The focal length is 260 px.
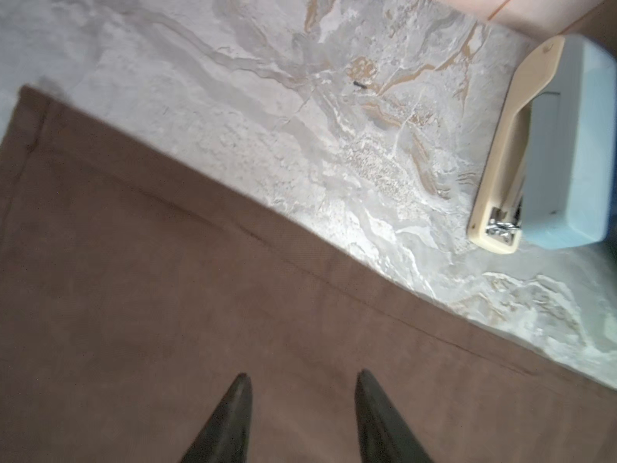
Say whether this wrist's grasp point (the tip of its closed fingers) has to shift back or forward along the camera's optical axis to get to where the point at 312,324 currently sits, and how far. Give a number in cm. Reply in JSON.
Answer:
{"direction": "forward", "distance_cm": 9.1}

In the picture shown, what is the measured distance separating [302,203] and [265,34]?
0.369 ft

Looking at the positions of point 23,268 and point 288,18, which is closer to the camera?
point 23,268

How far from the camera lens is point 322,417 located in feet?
0.60

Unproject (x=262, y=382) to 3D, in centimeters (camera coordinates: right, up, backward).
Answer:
(-3.2, -9.7, -17.4)

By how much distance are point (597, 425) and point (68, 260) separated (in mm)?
446

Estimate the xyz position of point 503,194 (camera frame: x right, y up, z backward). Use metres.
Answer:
(0.151, 0.027, -0.206)

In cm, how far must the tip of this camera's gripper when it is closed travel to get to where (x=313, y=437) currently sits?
12.3

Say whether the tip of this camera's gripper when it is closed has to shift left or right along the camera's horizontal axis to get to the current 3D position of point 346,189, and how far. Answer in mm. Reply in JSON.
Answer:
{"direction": "right", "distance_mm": 30}

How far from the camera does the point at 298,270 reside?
182mm

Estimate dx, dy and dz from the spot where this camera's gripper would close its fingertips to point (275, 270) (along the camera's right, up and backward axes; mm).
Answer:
(-21, 28, -87)

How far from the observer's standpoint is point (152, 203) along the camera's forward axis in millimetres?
163

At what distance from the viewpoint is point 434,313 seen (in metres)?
0.20

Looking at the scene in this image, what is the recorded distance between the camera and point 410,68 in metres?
0.21

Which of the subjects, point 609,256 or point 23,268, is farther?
point 609,256

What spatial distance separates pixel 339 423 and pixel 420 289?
0.11 m

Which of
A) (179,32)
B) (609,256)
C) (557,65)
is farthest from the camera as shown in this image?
(609,256)

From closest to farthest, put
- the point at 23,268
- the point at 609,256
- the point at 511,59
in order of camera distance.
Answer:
the point at 23,268, the point at 511,59, the point at 609,256

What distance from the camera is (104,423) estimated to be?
0.15m

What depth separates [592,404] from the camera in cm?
23.8

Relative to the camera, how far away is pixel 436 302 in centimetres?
20.8

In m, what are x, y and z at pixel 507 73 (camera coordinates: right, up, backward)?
(0.168, 0.125, -0.227)

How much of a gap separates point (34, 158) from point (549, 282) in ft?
1.28

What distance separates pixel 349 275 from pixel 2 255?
212mm

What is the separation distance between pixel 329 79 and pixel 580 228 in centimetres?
17.9

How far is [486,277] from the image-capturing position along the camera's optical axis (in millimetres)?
218

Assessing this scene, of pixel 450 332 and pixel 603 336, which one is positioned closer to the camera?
pixel 450 332
